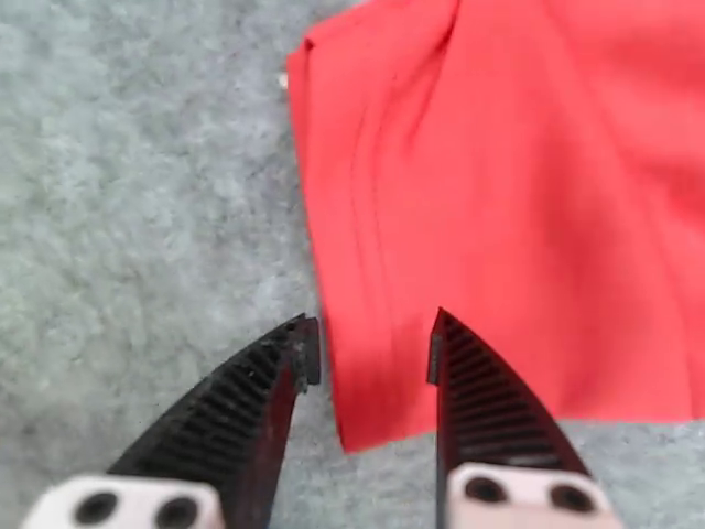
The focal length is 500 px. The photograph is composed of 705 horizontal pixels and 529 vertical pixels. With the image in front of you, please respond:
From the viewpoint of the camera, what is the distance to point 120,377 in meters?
0.146

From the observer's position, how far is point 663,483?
198 mm

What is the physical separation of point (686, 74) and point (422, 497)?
0.520 ft

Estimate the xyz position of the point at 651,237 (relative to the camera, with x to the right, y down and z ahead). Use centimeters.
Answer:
(7.9, -0.5, 13.1)

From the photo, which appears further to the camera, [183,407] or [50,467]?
[50,467]

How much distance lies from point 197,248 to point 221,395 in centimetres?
4.5

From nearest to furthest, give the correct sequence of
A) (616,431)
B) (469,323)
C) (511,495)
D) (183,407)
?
(511,495) → (183,407) → (469,323) → (616,431)

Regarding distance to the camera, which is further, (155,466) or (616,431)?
(616,431)

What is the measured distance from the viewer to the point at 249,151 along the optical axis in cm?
12.1

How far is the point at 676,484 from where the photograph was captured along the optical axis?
200 millimetres

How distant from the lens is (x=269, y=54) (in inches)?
4.40

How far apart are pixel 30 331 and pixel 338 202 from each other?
3.59 inches

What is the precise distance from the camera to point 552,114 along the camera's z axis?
122mm

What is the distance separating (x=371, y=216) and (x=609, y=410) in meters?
0.089

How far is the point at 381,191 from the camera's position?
0.128 m

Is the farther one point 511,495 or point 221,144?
point 221,144

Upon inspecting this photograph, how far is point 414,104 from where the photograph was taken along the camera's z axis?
0.395 ft

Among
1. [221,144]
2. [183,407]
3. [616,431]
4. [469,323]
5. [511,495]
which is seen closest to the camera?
[511,495]

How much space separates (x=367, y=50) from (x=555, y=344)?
0.317ft

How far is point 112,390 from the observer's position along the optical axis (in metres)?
0.148

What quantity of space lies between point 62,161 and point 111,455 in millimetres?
95

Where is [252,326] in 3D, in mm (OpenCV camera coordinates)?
(-27, 20, 143)

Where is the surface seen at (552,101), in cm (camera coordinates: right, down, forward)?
(5.0, -3.7, 12.1)
